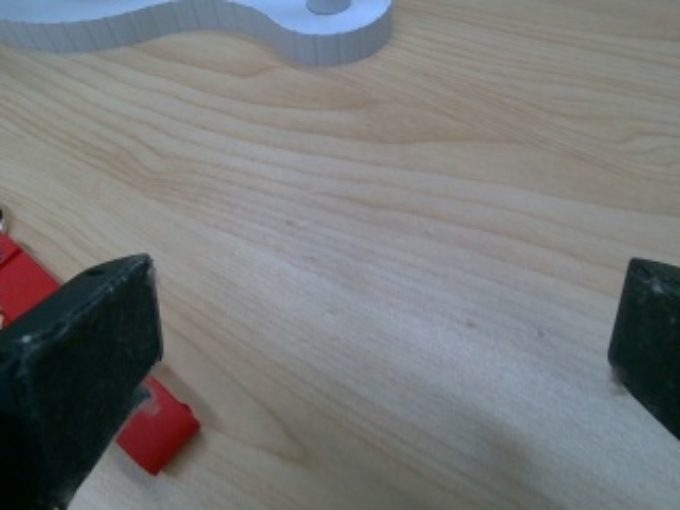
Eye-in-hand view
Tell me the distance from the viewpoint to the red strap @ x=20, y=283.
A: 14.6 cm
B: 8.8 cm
A
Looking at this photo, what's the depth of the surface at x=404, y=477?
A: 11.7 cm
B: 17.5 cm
A
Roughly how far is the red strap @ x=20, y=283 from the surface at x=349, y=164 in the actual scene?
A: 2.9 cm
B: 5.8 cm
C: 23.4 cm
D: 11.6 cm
D
